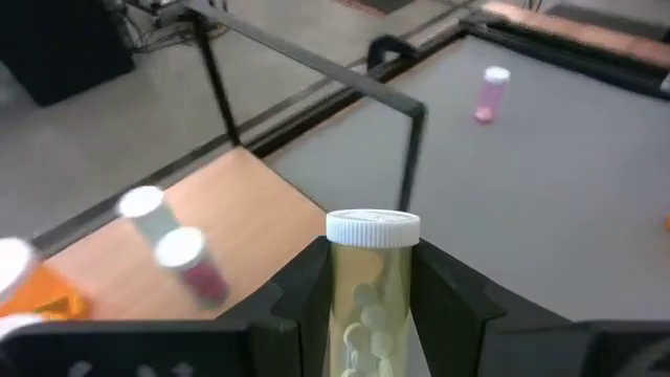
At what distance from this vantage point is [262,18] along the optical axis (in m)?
2.630

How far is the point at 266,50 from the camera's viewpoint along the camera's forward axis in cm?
230.9

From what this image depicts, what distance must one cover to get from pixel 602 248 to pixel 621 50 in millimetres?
372

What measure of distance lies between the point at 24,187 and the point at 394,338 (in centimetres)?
210.4

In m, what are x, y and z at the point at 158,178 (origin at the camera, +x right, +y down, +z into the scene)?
(-0.834, -0.063, 1.569)

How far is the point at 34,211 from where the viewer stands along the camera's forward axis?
1.481 metres

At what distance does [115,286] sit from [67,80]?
2.400m

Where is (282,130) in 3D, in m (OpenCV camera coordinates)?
(-0.066, -0.073, 0.404)

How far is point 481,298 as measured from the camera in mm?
65

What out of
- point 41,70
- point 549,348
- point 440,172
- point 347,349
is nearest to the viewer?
point 549,348

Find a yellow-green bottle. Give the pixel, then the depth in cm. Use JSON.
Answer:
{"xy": [371, 288], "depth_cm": 9.1}

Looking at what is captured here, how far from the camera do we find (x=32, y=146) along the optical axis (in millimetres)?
1782

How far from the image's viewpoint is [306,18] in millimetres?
2575

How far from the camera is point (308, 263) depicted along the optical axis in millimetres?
84

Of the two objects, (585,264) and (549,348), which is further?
(585,264)

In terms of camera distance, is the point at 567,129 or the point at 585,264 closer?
the point at 585,264

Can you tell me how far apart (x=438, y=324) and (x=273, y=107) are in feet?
6.250

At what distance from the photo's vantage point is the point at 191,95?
201.1 cm
